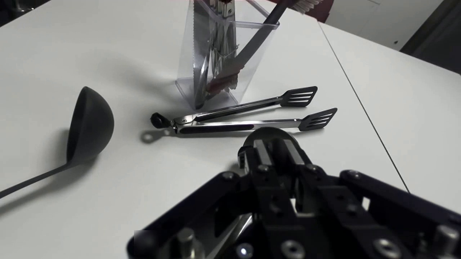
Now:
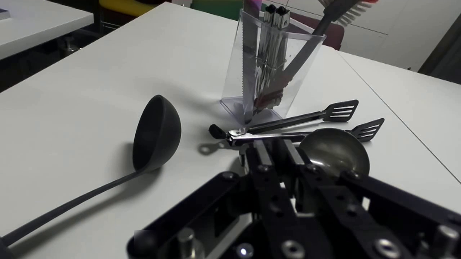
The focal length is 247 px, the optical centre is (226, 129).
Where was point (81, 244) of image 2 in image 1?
[0, 237]
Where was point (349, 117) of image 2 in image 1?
[308, 102]
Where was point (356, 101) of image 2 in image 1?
[315, 87]
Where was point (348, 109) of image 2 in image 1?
[307, 95]
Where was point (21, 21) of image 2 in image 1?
out of view
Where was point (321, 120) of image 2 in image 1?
[278, 105]
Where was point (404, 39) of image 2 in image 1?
[395, 10]
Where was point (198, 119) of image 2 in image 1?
[147, 103]
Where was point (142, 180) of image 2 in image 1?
[74, 170]
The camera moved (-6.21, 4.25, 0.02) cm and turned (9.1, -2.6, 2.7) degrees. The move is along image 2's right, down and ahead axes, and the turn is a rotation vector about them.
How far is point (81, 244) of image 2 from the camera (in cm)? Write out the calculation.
In image 1: (0, 237)
Lens distortion: small
Without the rotation = (0, 237) rotated by (-9.1, 2.6, -2.7) degrees = (7, 293)
Shift in x = 7 - 81 = -74 px
Pixels from centre = 7 - 226 = -219 px
Depth = (focal length * move right - pixels from centre * move ahead) / shift = (247 * (-6.21) - (-219) * 0.02) / (-74) = (-1533.87 - (-4.38)) / (-74) = -1529.49 / (-74) = 20.7 cm
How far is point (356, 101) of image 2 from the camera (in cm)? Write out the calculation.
In image 1: (315, 87)
Lens distortion: small
Without the rotation = (315, 87) rotated by (-9.1, 2.6, -2.7) degrees = (325, 122)
Shift in x = 325 - 356 = -31 px
Pixels from centre = 325 - 226 = 99 px
Depth = (focal length * move right - pixels from centre * move ahead) / shift = (247 * (-6.21) - 99 * 0.02) / (-31) = (-1533.87 - 1.98) / (-31) = -1535.85 / (-31) = 49.5 cm
